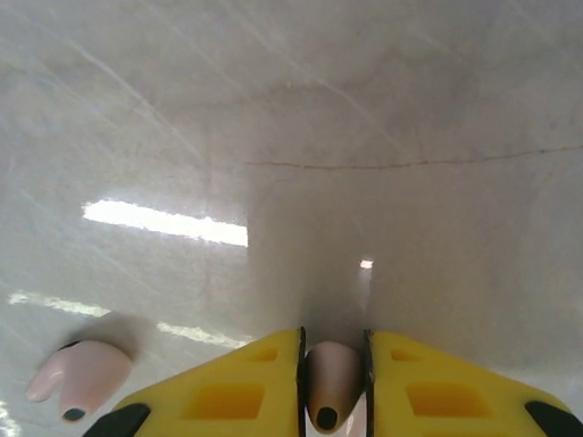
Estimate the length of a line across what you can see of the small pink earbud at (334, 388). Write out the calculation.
True span ≈ 1.7 cm
Edge pixels: (334, 341), (334, 433)
Span in pixels = 433 - 341 = 92 px
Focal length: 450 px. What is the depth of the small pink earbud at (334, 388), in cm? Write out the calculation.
Depth = focal length * true span / span in pixels = 450 * 1.7 / 92 = 8.3 cm
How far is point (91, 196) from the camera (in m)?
0.086
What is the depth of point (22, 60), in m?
0.076
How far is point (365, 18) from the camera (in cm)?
6.6
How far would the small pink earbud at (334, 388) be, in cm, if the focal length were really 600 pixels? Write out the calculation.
Depth = focal length * true span / span in pixels = 600 * 1.7 / 92 = 11.1 cm
